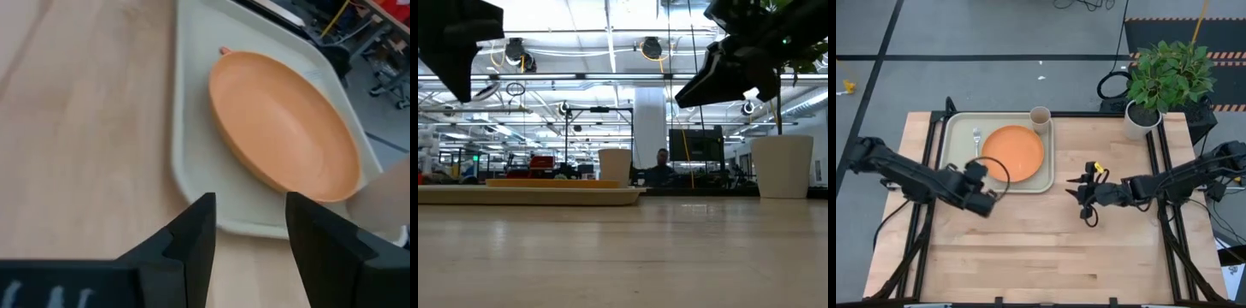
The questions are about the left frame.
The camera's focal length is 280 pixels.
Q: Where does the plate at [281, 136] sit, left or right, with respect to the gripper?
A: Right
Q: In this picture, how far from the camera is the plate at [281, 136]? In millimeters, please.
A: Approx. 370 millimetres
